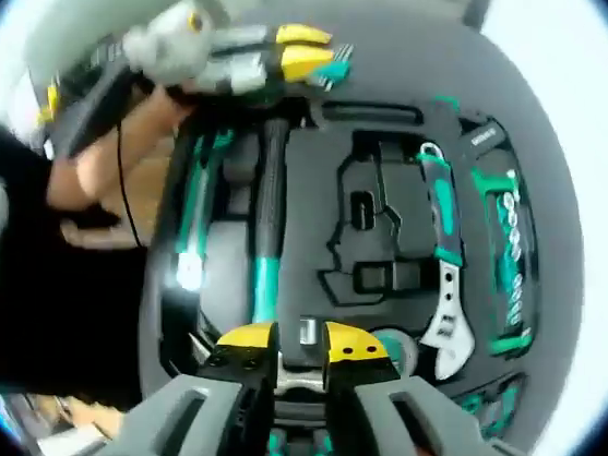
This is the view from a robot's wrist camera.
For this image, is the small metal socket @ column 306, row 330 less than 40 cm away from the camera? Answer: yes
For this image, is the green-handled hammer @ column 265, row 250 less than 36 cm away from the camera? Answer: yes
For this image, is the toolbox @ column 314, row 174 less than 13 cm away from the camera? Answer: no
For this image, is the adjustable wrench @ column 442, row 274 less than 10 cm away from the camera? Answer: no
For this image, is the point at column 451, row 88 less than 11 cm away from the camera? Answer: no
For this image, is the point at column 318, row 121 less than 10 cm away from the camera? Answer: no
